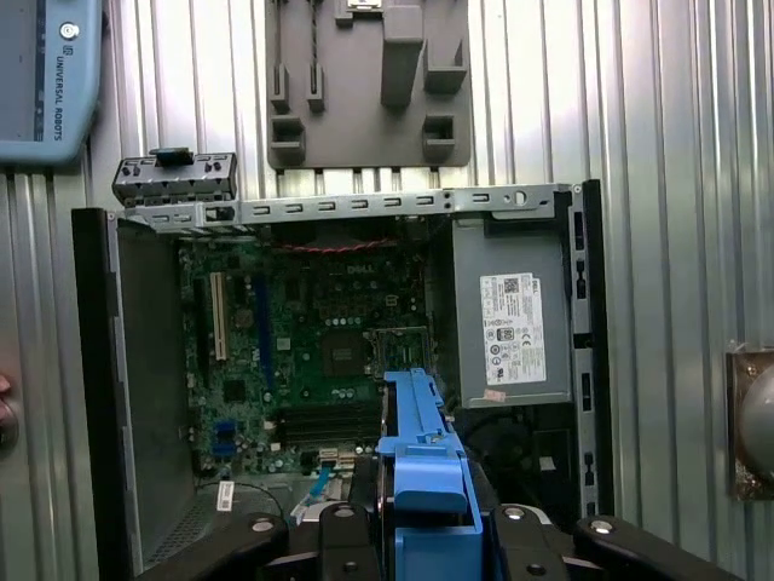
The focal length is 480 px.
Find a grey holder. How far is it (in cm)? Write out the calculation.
Pixel: (364, 85)
Edge pixels: (267, 84), (471, 84)
Size in the image = 471 - 267 = 204 px
Real size ≈ 20.4 cm
Distance from the camera = focal length × real size / size in the image = 480 × 20.4 / 204 = 48.0 cm
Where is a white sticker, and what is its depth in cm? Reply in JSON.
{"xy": [514, 328], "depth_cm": 33.9}
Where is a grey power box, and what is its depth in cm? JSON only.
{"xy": [508, 248], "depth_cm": 33.8}
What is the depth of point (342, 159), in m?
0.48
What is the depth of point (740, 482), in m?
0.50
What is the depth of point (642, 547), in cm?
9.9
